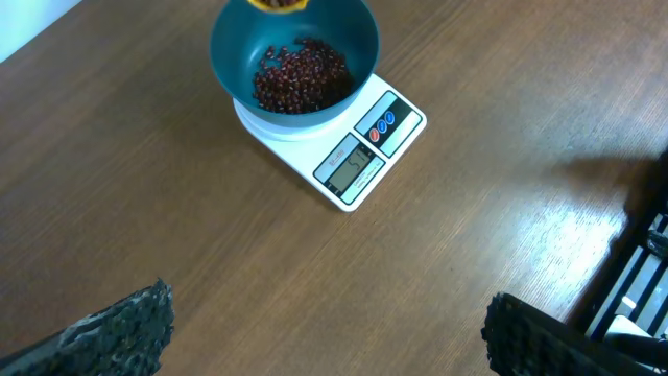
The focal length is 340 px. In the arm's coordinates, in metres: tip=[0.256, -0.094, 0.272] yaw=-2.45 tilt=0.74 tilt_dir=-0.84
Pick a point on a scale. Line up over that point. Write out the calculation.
Scale: pixel (344, 151)
Going straight down, the gripper lands at: (341, 294)
Error right in the image ≈ 0.004 m
Error up in the image ≈ 0.157 m
Image right, in the arm's axes = (cos(yaw), sin(yaw)) = (cos(-2.45), sin(-2.45)) = (-0.770, -0.638)
Image up, in the arm's axes = (-sin(yaw), cos(yaw)) = (0.638, -0.770)
Move = error right × image right + error up × image up = 0.004 × (-0.770, -0.638) + 0.157 × (0.638, -0.770) = (0.097, -0.123) m
Goal = tip + move = (0.256, -0.094) + (0.097, -0.123) = (0.353, -0.217) m
Length of the move = √(0.097² + (-0.123)²) = 0.157 m
Lined up to begin with (within 0.02 m)? 0.157 ≥ 0.02, so no
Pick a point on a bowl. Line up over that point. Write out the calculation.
Bowl: pixel (337, 21)
Going straight down, the gripper lands at: (341, 294)
Error right in the image ≈ -0.004 m
Error up in the image ≈ 0.297 m
Image right, in the arm's axes = (cos(yaw), sin(yaw)) = (cos(-2.45), sin(-2.45)) = (-0.770, -0.638)
Image up, in the arm's axes = (-sin(yaw), cos(yaw)) = (0.638, -0.770)
Move = error right × image right + error up × image up = -0.004 × (-0.770, -0.638) + 0.297 × (0.638, -0.770) = (0.193, -0.226) m
Goal = tip + move = (0.256, -0.094) + (0.193, -0.226) = (0.449, -0.320) m
Length of the move = √(0.193² + (-0.226)²) = 0.297 m
Lined up to begin with (within 0.02 m)? 0.297 ≥ 0.02, so no
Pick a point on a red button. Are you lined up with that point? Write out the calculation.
Red button: pixel (374, 135)
Going straight down, the gripper lands at: (341, 294)
Error right in the image ≈ 0.038 m
Error up in the image ≈ 0.179 m
Image right, in the arm's axes = (cos(yaw), sin(yaw)) = (cos(-2.45), sin(-2.45)) = (-0.770, -0.638)
Image up, in the arm's axes = (-sin(yaw), cos(yaw)) = (0.638, -0.770)
Move = error right × image right + error up × image up = 0.038 × (-0.770, -0.638) + 0.179 × (0.638, -0.770) = (0.085, -0.162) m
Goal = tip + move = (0.256, -0.094) + (0.085, -0.162) = (0.341, -0.256) m
Length of the move = √(0.085² + (-0.162)²) = 0.183 m
Lined up (within 0.02 m)? 0.183 ≥ 0.02, so no
